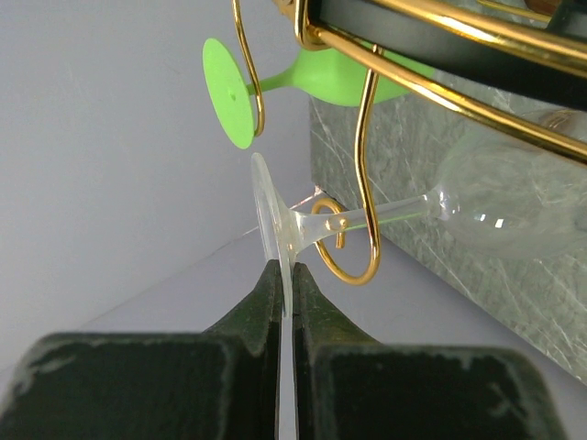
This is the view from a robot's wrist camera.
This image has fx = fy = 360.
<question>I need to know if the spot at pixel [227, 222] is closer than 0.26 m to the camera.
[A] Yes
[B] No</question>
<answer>[B]</answer>
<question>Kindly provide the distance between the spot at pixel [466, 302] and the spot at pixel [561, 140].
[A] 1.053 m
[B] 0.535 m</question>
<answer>[B]</answer>
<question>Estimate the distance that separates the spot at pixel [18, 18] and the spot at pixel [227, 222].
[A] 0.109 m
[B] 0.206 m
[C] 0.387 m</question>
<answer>[C]</answer>
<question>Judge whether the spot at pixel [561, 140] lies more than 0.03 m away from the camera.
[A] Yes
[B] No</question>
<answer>[A]</answer>
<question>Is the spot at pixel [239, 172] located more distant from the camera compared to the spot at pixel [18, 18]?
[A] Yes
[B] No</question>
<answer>[A]</answer>
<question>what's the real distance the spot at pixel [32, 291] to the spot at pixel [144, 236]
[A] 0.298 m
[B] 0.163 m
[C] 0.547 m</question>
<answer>[B]</answer>
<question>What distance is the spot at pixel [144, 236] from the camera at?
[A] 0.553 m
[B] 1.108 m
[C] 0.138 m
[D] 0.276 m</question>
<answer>[A]</answer>
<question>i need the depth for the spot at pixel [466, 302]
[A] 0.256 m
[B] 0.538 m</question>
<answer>[B]</answer>
